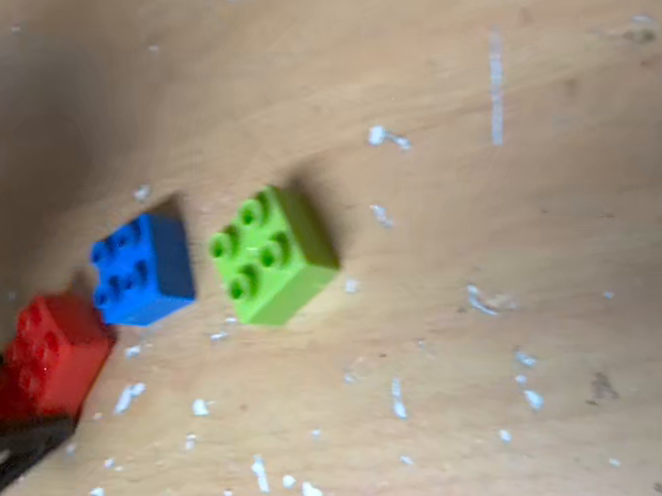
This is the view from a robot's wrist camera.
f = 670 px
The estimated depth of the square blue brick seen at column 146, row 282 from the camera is 24.8 cm.
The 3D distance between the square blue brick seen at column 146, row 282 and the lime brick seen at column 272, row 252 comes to 6.3 cm.
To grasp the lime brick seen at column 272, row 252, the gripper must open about 3.6 cm.
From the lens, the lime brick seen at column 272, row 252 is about 21.3 cm away.
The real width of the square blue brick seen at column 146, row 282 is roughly 3.7 cm.
